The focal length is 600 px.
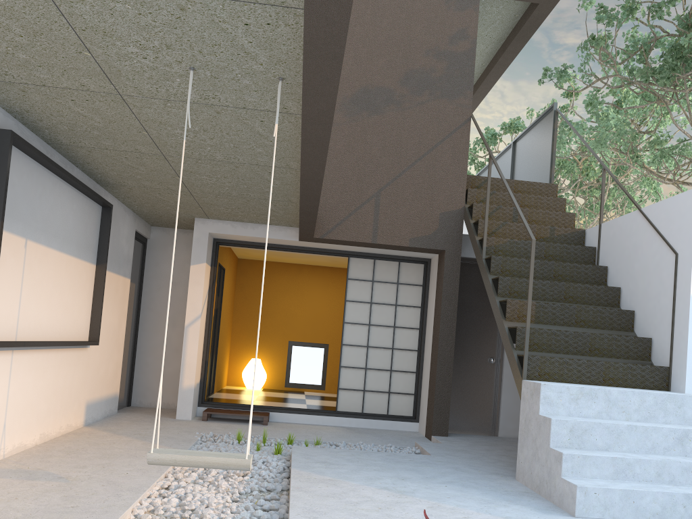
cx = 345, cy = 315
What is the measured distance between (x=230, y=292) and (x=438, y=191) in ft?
12.9

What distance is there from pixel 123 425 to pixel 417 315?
3479mm

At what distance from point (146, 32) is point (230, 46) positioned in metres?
0.35

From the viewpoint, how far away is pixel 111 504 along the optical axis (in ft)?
10.3

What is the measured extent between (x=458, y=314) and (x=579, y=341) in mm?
2189

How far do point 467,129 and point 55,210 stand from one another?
13.9ft

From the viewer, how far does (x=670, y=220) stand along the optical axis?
15.3 feet

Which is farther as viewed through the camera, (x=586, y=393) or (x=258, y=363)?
(x=258, y=363)

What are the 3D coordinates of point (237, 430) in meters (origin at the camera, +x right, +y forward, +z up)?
(-1.08, 5.95, -1.15)

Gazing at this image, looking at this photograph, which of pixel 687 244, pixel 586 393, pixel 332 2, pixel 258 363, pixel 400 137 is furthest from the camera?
pixel 258 363

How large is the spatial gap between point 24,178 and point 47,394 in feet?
5.50

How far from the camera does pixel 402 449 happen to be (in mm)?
5602

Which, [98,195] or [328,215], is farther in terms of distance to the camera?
[328,215]

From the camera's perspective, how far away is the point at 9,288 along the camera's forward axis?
150 inches

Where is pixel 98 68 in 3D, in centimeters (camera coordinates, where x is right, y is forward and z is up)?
(-121, 291, 121)

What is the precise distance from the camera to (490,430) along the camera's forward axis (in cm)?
678

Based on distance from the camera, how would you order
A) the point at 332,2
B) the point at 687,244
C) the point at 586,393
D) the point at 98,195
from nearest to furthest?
the point at 332,2
the point at 586,393
the point at 687,244
the point at 98,195

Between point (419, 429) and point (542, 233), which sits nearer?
point (542, 233)

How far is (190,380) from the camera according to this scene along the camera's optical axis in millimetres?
6422

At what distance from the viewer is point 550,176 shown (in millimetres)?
7031

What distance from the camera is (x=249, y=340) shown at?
963 centimetres

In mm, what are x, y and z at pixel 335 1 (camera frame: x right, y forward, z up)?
(-34, 1923, 1013)

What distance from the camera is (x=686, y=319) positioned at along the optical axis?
172 inches
